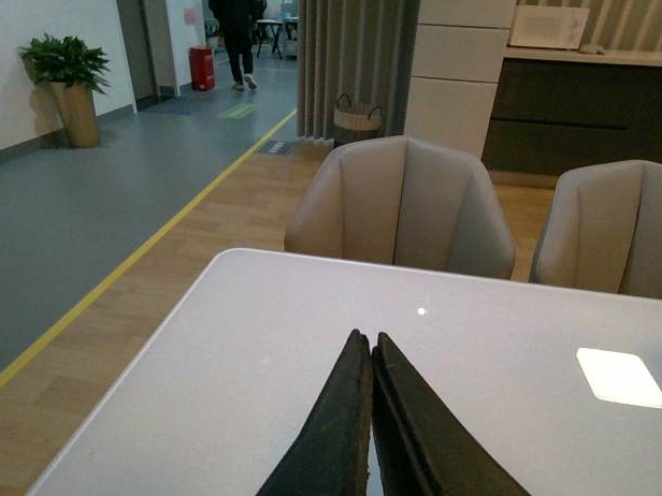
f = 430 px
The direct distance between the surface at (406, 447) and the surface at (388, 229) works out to 88.3cm.
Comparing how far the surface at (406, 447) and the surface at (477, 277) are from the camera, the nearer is the surface at (406, 447).
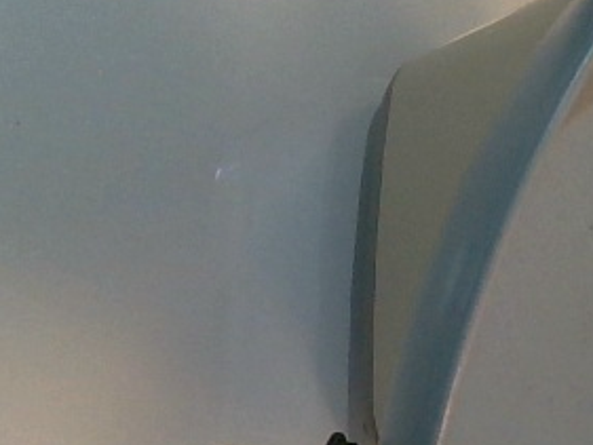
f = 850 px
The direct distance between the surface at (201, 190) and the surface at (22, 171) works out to 8.6cm.
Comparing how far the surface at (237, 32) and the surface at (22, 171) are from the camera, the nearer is the surface at (22, 171).
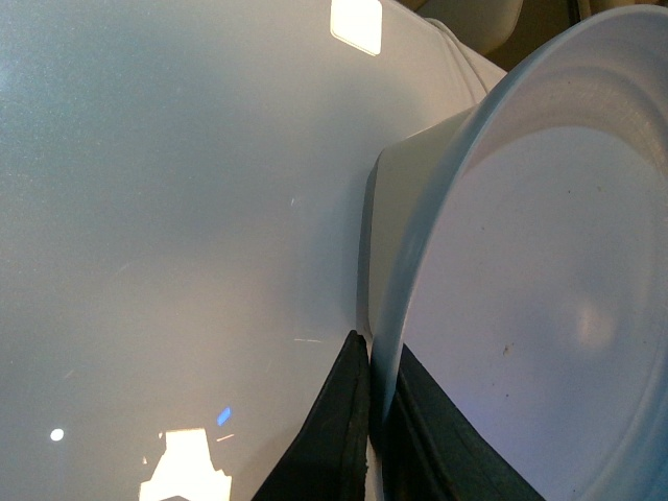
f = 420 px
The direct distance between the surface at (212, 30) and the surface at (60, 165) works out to 19.4cm.
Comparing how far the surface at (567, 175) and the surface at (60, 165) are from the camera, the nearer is the surface at (567, 175).
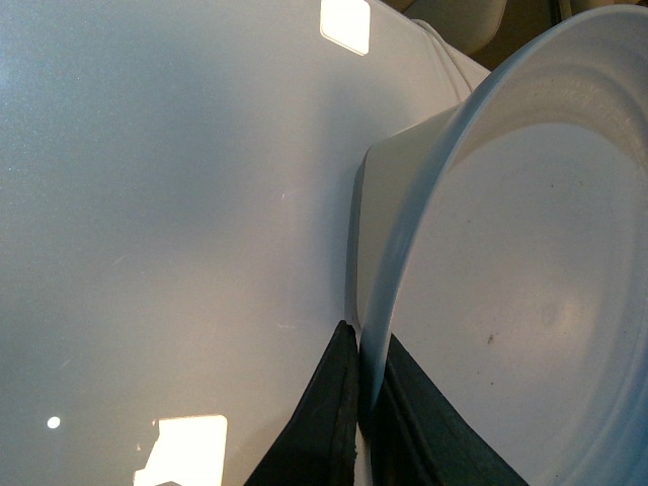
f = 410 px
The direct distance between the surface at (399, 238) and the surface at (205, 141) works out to 34.5cm.
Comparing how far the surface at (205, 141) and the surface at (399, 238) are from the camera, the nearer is the surface at (399, 238).
